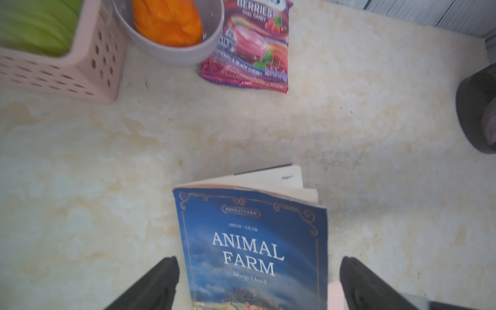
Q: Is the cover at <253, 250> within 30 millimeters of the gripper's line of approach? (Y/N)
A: N.
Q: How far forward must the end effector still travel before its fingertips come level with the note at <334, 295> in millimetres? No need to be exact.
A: Looks like 81 millimeters.
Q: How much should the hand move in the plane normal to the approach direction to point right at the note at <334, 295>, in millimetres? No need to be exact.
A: The in-plane displacement from the gripper axis to the note at <334, 295> amounts to 122 millimeters to the right and 196 millimeters down.
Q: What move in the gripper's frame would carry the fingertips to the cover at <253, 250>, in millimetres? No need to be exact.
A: It's 1 millimeter to the right, 43 millimeters down and 37 millimeters forward.
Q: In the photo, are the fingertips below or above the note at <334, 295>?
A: In the photo, the fingertips are above the note at <334, 295>.
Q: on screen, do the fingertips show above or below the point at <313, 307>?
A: The fingertips appear above the point at <313, 307> in the image.
